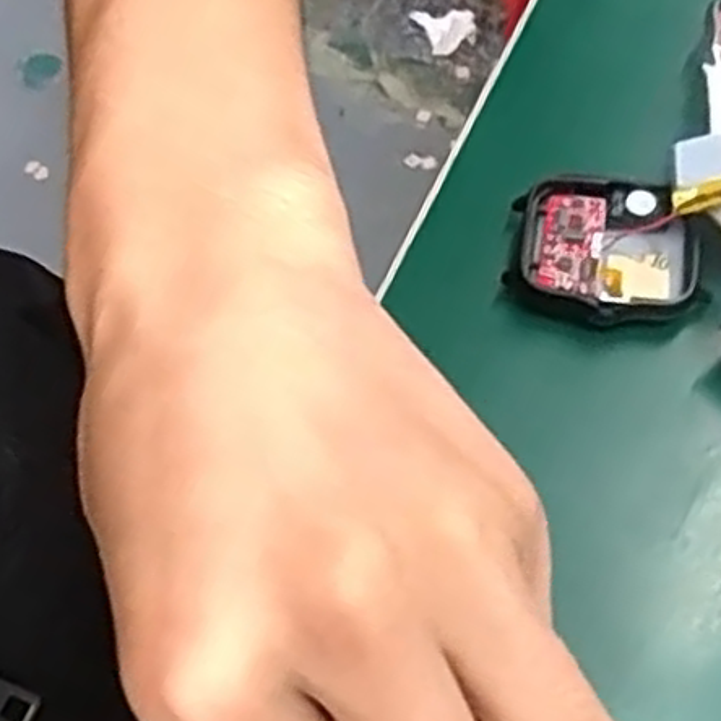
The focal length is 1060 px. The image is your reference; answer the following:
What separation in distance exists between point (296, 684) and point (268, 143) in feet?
0.36

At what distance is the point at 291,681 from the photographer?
0.14 metres

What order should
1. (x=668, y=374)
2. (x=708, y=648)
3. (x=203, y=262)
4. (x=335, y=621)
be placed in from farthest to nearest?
(x=668, y=374), (x=708, y=648), (x=203, y=262), (x=335, y=621)

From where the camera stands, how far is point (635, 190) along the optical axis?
260 millimetres

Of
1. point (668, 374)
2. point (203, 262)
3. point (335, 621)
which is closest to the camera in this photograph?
point (335, 621)

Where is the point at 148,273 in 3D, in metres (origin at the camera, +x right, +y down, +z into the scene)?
(-0.037, -0.015, 0.192)

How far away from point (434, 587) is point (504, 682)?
0.065ft

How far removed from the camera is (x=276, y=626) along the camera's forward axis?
14.0 centimetres

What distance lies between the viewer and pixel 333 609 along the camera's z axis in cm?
13.9

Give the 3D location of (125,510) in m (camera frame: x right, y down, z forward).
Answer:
(-0.035, 0.022, 0.160)

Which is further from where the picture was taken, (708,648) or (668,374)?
(668,374)

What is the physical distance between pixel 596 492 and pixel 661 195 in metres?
0.08

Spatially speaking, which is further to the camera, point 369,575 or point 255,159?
point 255,159

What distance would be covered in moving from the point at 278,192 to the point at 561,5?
143mm

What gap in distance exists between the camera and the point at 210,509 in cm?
15.0

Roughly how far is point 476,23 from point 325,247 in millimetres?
1075

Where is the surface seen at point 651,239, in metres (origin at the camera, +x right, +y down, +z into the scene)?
(0.072, -0.030, 0.259)

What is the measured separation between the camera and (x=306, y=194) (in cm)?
20.3

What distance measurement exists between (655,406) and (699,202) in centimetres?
4.9

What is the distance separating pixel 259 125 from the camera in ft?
0.69

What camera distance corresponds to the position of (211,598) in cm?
14.2

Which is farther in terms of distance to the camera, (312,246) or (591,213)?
(591,213)

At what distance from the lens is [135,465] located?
0.16 metres
